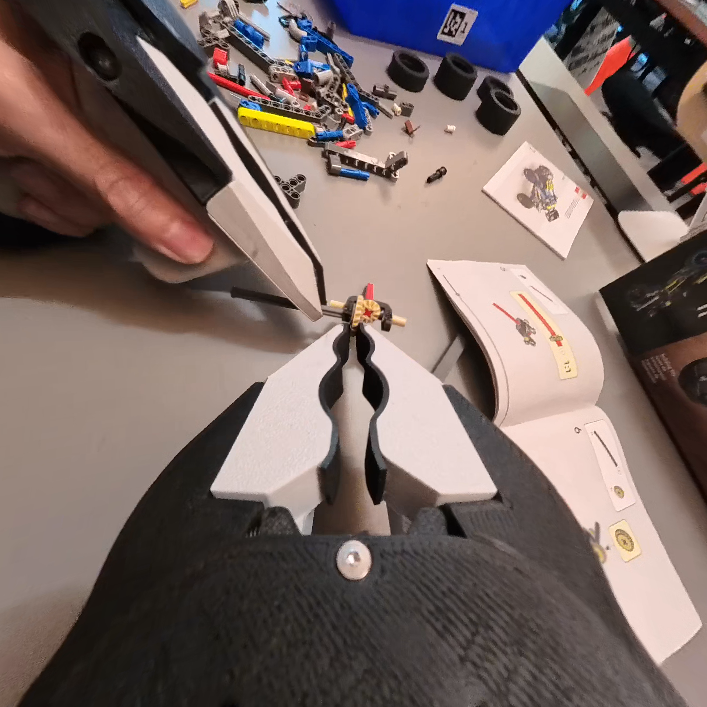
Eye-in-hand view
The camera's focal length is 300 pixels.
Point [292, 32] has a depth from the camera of 11 inches.
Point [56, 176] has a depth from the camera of 4 inches.
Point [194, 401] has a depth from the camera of 5 inches.
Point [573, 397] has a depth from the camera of 8 inches.
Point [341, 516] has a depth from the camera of 5 inches.
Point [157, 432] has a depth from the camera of 5 inches.
